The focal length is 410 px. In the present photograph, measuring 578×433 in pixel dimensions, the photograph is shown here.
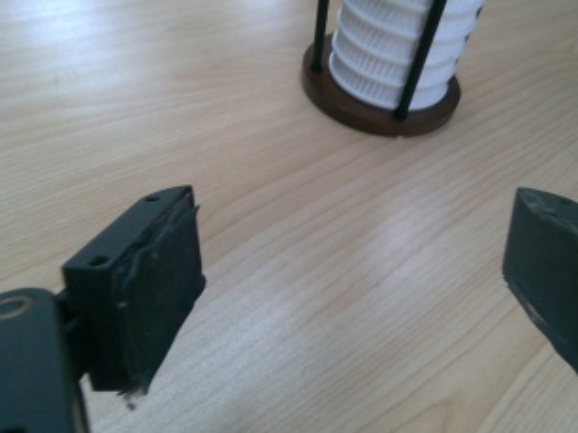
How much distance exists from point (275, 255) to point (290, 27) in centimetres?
20.5

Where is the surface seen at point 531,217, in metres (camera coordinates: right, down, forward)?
(0.055, 0.000, 0.088)

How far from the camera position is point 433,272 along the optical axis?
0.183 meters

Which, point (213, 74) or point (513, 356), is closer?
point (513, 356)

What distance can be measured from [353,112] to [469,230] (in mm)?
94

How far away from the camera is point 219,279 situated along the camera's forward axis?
174mm

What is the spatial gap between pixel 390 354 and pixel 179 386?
79mm

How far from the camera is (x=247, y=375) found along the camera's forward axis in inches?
5.93

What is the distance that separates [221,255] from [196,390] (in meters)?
0.057

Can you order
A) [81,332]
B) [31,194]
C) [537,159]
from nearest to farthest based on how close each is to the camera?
1. [81,332]
2. [31,194]
3. [537,159]

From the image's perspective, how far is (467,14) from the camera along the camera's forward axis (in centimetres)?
19.6

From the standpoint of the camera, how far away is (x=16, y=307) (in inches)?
2.78

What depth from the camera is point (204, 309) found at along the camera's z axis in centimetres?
16.5

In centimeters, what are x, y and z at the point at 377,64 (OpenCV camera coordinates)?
(4.9, -8.4, 22.1)

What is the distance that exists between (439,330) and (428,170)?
0.096m

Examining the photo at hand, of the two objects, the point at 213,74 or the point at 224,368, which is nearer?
the point at 224,368

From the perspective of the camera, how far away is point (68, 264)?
0.235ft

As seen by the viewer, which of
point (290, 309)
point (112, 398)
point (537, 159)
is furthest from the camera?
point (537, 159)

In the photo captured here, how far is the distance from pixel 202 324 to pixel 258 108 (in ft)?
0.450

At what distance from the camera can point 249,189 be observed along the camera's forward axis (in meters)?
0.206

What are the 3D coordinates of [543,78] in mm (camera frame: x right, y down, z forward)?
(199, -109, 300)

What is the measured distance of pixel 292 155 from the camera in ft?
0.733

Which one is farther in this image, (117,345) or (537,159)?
(537,159)
